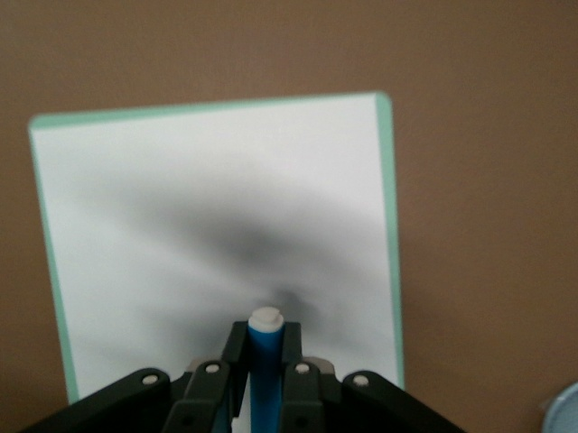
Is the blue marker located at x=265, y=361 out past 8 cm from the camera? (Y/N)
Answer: Y.
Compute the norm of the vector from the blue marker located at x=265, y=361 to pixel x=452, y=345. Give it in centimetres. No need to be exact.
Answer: 15 cm.
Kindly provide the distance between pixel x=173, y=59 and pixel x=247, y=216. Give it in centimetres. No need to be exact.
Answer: 10 cm.
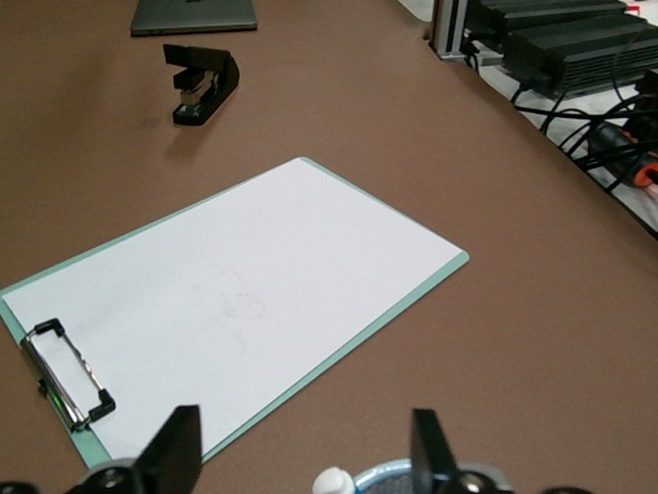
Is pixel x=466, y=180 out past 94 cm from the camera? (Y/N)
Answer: N.
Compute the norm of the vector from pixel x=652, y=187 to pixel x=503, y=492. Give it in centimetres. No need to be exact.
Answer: 52 cm.
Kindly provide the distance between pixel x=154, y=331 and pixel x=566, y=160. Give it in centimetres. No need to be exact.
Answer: 45 cm.
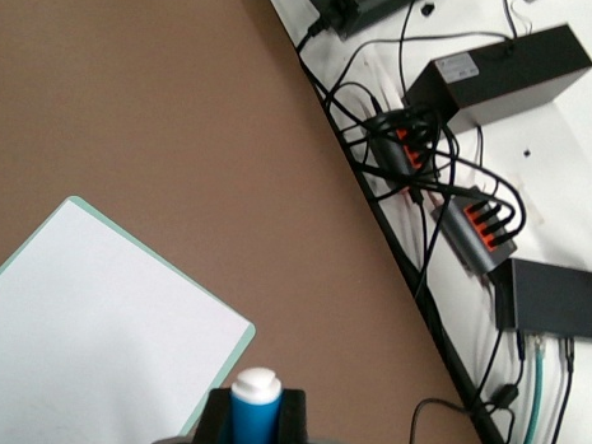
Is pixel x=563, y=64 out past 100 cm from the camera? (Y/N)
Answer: N.
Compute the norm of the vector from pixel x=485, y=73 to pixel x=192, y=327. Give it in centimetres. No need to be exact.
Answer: 43 cm.
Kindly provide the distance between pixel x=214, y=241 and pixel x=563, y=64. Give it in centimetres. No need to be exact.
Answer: 48 cm.
